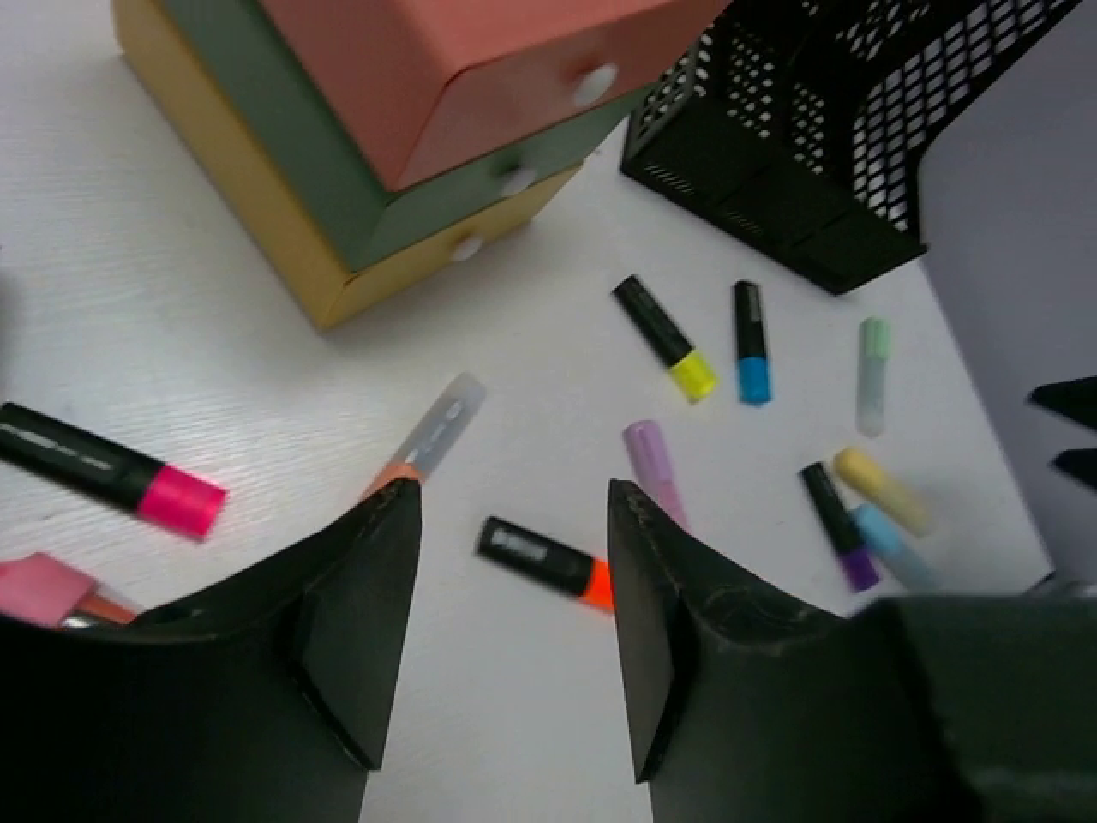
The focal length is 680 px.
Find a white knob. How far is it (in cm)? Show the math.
Location: (595, 81)
Endpoints: (572, 102), (617, 68)
Span in the image = √((617 - 572)² + (102 - 68)²) = 56 px
True span ≈ 2.3 cm
Distance from the camera = focal length × true span / span in the image = 680 × 2.3 / 56 = 27.9 cm
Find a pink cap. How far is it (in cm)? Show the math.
Location: (184, 504)
Endpoints: (148, 488), (215, 518)
Span in the image = √((215 - 148)² + (518 - 488)²) = 73 px
True span ≈ 3.3 cm
Distance from the camera = focal length × true span / span in the image = 680 × 3.3 / 73 = 30.7 cm
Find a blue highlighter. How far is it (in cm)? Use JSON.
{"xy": [751, 355], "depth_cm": 53.9}
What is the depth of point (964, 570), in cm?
61.3
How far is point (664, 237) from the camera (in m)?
0.549
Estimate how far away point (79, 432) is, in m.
0.313
